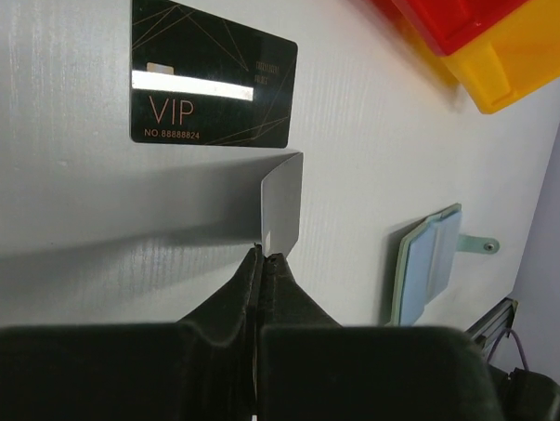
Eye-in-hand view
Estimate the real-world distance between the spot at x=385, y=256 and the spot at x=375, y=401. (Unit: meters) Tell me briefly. About 0.295 metres, straight-line.
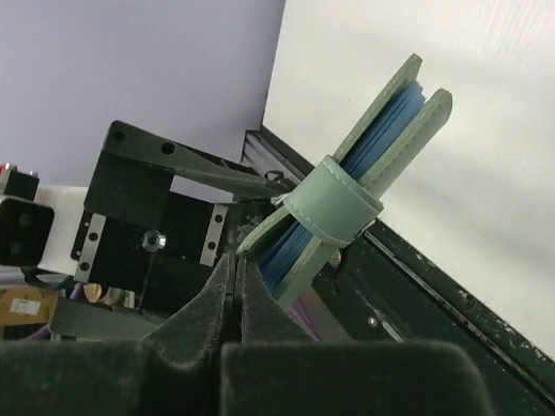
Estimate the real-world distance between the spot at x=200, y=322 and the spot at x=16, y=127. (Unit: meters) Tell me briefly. About 0.734 metres, straight-line.
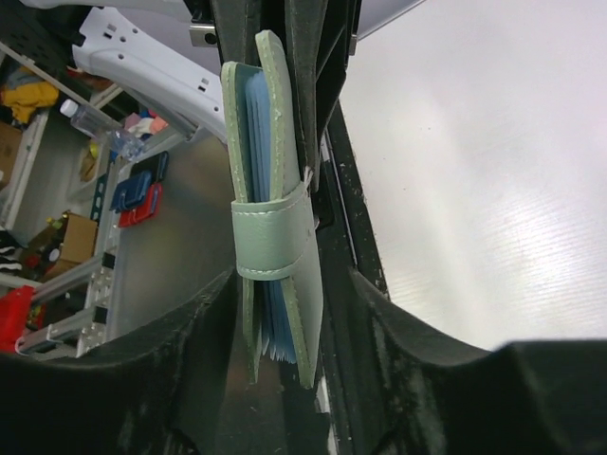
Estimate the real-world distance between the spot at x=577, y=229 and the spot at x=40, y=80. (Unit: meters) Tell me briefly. About 2.646 metres, straight-line.
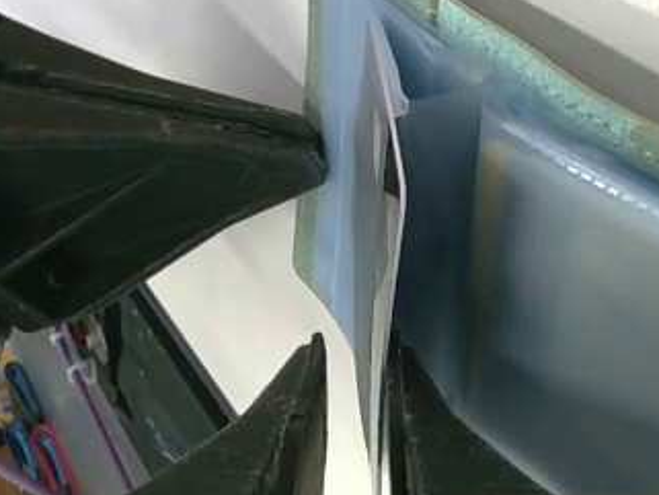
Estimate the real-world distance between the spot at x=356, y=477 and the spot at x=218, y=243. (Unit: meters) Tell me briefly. About 0.095 metres, straight-line.
